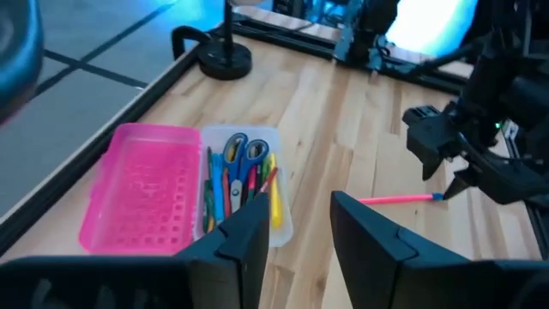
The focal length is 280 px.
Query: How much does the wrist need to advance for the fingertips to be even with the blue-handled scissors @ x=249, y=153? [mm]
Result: About 342 mm.
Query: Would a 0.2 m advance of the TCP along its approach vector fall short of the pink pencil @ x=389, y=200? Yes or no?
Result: Yes.
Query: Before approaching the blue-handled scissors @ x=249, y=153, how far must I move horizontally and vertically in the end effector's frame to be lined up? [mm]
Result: 57 mm left and 97 mm down.
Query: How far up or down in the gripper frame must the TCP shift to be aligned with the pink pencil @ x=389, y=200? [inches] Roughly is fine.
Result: 7 in down.
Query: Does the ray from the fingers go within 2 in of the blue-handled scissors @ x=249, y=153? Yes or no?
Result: No.
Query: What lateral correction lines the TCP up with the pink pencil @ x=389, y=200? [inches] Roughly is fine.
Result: 7 in right.
